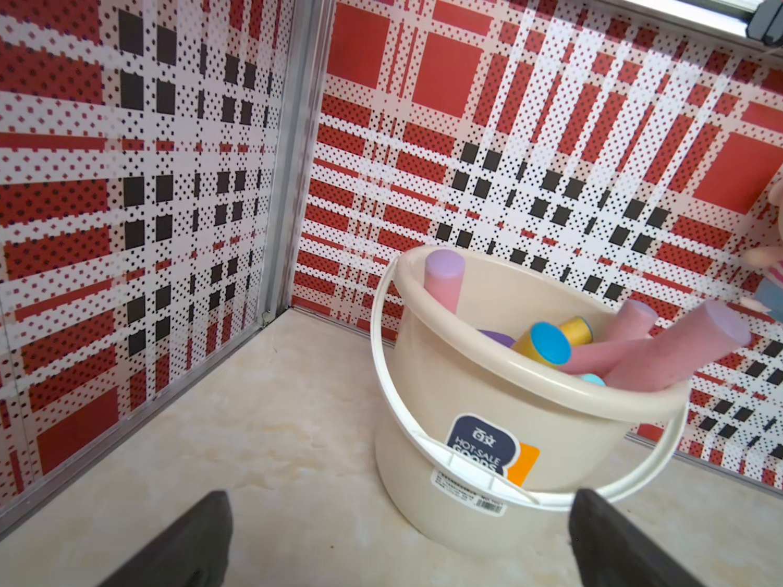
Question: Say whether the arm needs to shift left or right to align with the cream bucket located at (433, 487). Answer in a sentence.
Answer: The answer is right.

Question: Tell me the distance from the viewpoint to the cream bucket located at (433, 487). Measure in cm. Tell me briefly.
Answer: Close to 24.6 cm.

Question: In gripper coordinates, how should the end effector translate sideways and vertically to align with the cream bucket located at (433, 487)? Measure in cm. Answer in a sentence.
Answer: You'd move 2.5 cm to the right and 12.7 cm down.

